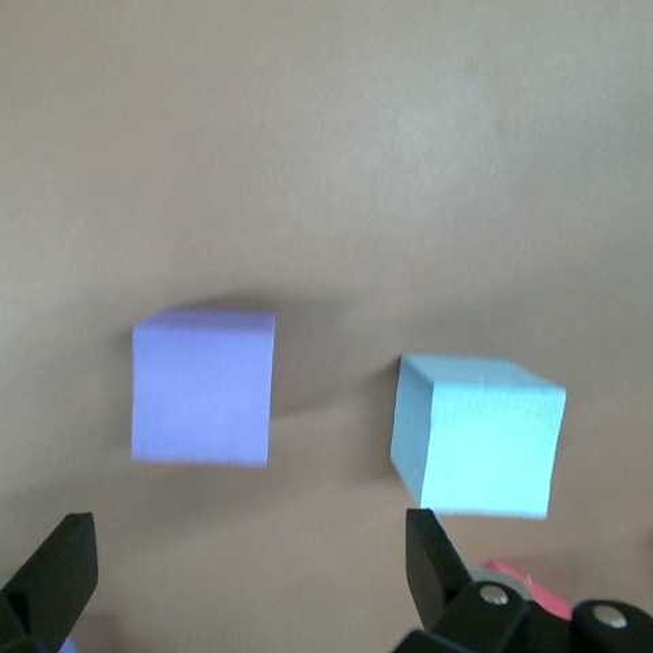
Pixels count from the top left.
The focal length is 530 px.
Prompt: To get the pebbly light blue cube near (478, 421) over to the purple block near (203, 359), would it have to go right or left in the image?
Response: left

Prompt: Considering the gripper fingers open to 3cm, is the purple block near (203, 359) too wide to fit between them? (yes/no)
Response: yes

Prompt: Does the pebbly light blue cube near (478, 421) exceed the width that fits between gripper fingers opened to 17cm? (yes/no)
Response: no

